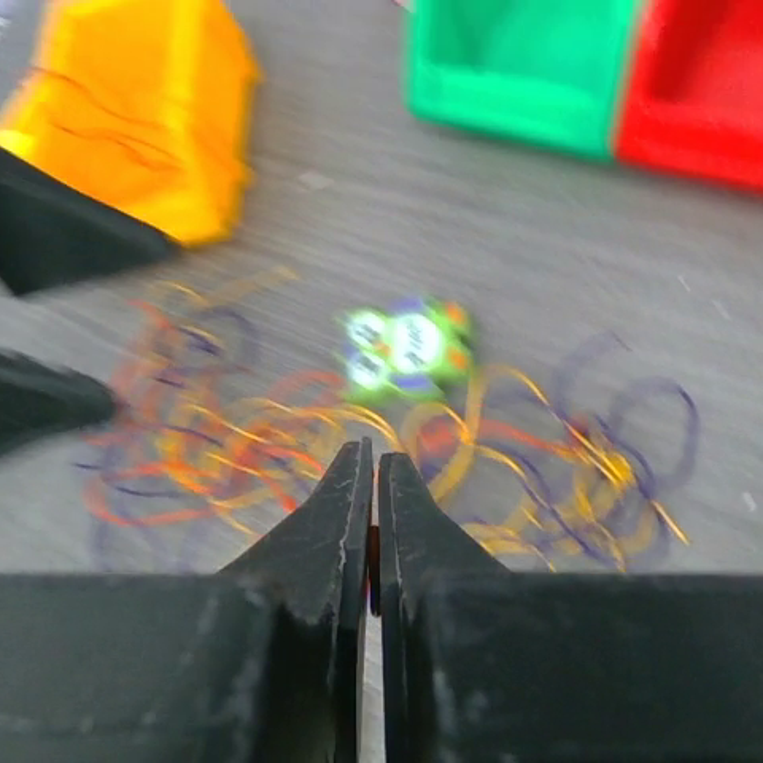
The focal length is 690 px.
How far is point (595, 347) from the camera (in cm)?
34.0
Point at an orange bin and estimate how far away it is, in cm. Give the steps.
Location: (124, 118)
Edge pixels: (40, 43), (245, 143)
Size in the image = sqrt((245 - 40)**2 + (143 - 43)**2) = 228 px
True size ~ 15.4 cm
Distance from the camera = focal length * true size / size in the image = 690 * 15.4 / 228 = 46.6 cm
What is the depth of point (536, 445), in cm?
33.3
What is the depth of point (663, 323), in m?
0.33
